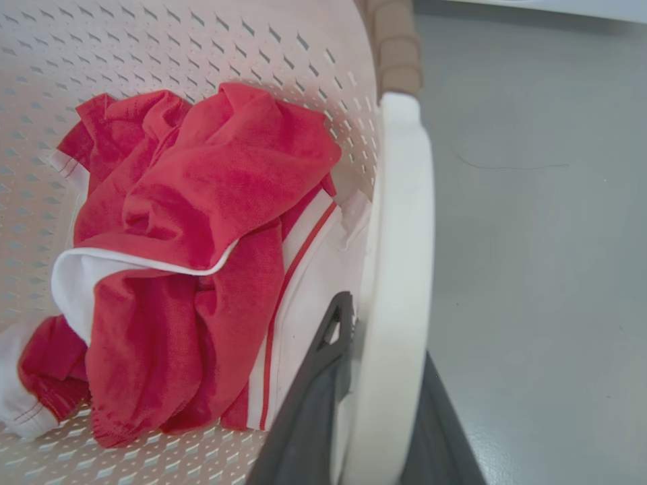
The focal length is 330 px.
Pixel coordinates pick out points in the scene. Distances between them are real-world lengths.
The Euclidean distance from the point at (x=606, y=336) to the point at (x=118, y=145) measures three hundred forty millimetres.
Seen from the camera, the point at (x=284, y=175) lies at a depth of one hundred forty-nine millimetres.
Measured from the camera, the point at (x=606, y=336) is one hundred ninety-six millimetres away.
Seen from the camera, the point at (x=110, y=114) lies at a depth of two hundred twenty-five millimetres.
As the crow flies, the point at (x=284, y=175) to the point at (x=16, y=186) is one hundred ninety-eight millimetres.
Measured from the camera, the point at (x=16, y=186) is two hundred thirty-three millimetres away.
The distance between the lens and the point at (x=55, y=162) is two hundred forty millimetres.
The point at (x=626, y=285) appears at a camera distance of one hundred ninety-eight millimetres.
